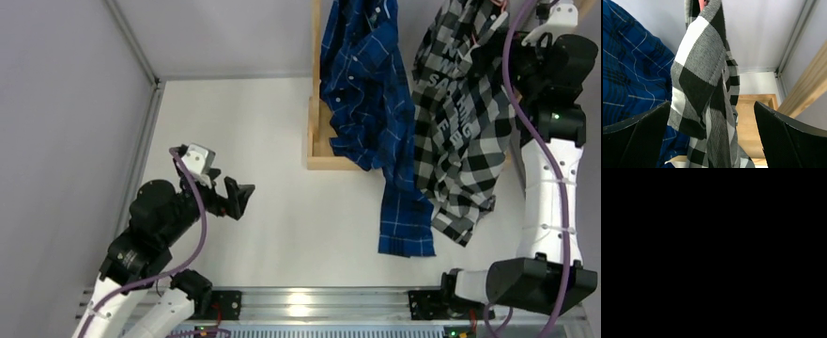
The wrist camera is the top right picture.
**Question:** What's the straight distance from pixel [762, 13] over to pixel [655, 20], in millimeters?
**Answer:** 358 mm

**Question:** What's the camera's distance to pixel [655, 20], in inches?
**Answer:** 18.3 in

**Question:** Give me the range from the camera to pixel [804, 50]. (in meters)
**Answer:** 0.458 m

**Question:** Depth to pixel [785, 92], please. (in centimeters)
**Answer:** 59.2 cm

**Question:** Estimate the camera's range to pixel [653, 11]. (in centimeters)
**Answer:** 43.8 cm

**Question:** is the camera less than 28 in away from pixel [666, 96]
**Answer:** Yes

